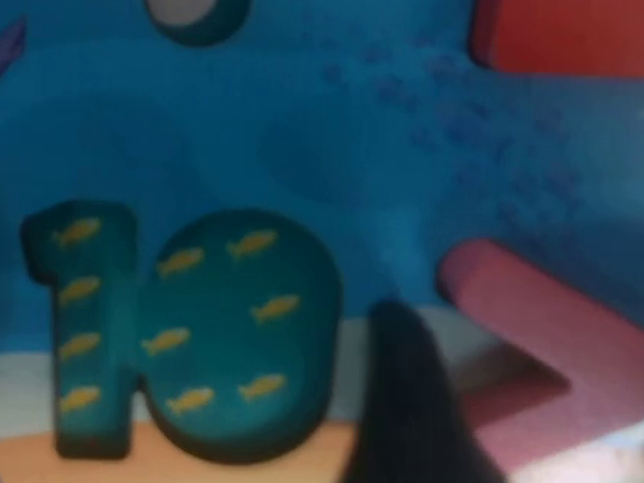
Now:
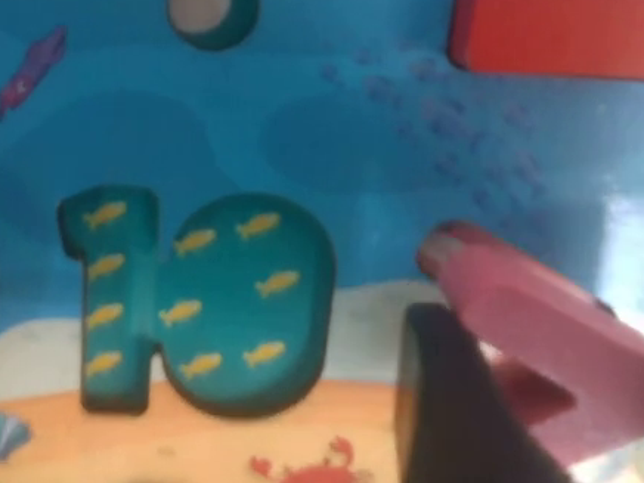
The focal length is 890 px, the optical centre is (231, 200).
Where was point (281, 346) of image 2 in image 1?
[281, 379]
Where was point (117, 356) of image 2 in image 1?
[94, 391]
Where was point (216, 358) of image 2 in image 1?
[207, 392]
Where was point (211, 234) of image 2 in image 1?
[199, 253]
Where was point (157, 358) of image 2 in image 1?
[139, 395]
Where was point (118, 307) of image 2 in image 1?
[95, 336]
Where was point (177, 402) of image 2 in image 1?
[164, 445]
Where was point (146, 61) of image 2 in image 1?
[121, 59]
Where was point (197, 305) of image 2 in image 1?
[184, 333]
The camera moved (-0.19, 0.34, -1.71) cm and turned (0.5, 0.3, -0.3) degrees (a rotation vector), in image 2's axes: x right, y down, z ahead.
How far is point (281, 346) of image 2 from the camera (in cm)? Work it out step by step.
Match in image 1: (281, 379)
Lens distortion: small
With the camera's turn undone = (281, 379) rotated by (-0.5, -0.3, 0.3) degrees = (275, 387)
Parallax in y = 387 - 346 = 41 px
Pixels from centre = 387 - 200 = 187 px
Depth = (focal length · move down - pixels from centre · move ahead) / parallax = (890 · 0.34 - 187 · (-1.71)) / 41 = (302.6 - (-319.77)) / 41 = 622.37 / 41 = 15.2 cm
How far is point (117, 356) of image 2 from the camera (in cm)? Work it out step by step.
Match in image 1: (94, 391)
Lens distortion: small
With the camera's turn undone = (94, 391) rotated by (-0.5, -0.3, 0.3) degrees = (88, 399)
Parallax in y = 399 - 356 = 43 px
Pixels from centre = 399 - 200 = 199 px
Depth = (focal length · move down - pixels from centre · move ahead) / parallax = (890 · 0.34 - 199 · (-1.71)) / 43 = (302.6 - (-340.29)) / 43 = 642.89 / 43 = 15.0 cm
